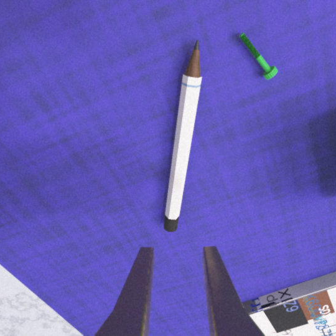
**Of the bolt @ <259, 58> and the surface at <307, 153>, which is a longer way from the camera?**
surface at <307, 153>

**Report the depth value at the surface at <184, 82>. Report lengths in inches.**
5.5

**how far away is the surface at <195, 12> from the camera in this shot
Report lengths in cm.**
12.9

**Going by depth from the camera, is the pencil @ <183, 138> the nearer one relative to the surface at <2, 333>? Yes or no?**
Yes

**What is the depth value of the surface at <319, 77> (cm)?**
14.4

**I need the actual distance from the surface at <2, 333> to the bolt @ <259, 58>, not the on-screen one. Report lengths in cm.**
235.4

